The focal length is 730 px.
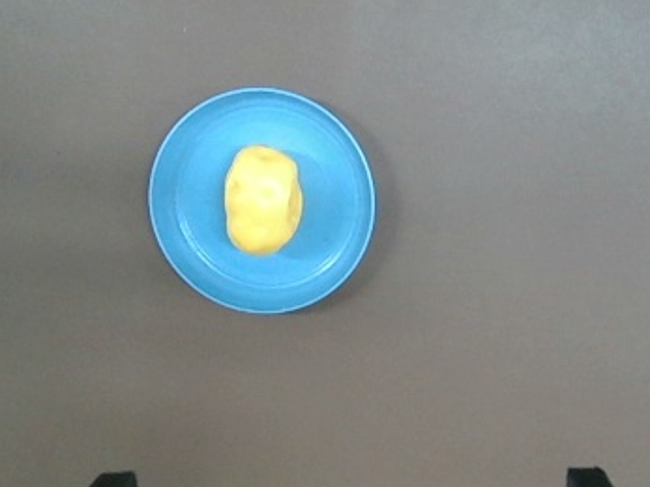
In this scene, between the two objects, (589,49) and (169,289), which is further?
(169,289)

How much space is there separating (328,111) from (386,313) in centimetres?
19.2

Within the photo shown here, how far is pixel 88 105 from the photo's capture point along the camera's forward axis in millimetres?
674

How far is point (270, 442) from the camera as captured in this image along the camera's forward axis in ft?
2.345

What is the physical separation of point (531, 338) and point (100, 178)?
1.384 feet

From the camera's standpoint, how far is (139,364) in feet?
2.354

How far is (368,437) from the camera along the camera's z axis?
0.699 metres

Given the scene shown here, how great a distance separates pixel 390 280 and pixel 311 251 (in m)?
0.076

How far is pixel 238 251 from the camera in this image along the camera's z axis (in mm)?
669

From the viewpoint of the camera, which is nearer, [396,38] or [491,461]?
[396,38]

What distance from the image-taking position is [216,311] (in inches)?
27.39

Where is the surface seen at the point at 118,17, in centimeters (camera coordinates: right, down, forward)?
(-18.0, -20.0, 65.3)

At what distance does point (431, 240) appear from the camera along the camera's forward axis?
0.652 meters

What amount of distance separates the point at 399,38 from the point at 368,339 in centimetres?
27.5

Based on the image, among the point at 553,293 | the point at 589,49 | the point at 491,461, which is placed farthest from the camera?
the point at 491,461

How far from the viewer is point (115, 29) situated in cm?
65.6

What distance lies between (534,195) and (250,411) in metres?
0.337

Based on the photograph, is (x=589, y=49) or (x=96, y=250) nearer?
(x=589, y=49)

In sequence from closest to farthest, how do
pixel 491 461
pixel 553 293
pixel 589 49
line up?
pixel 589 49 → pixel 553 293 → pixel 491 461

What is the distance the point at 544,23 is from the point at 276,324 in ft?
1.192

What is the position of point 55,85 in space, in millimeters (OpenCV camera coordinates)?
(-241, -143, 674)

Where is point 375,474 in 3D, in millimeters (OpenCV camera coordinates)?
(50, 223, 706)

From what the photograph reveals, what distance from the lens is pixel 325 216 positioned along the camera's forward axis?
25.66 inches
